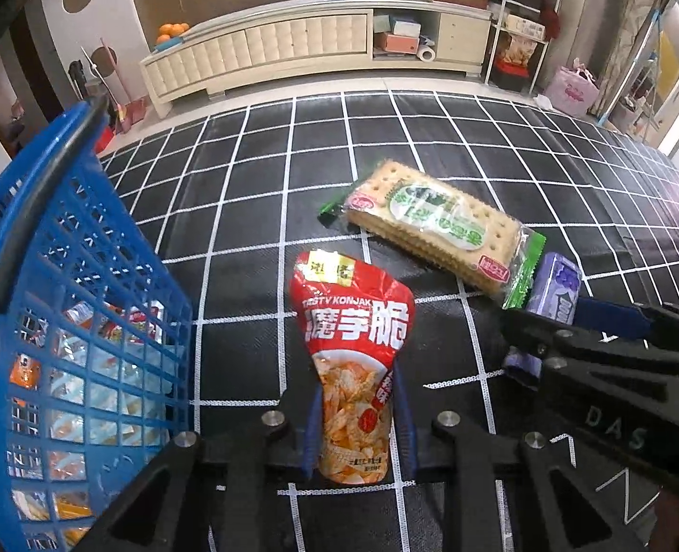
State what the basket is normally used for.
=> It is used for holding and carrying items.
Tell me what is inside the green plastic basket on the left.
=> The basket is blue; it holds packaged items.
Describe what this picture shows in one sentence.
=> A black gripper is around a red snack packet on a black surface with white grid lines, with a pack of crackers, a purple package and a blue basket of items nearby.
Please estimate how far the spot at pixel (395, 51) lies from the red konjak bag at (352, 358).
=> 149.2cm
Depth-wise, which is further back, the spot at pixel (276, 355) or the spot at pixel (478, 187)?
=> the spot at pixel (478, 187)
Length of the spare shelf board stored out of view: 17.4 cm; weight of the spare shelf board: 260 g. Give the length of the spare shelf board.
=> 17.4 cm
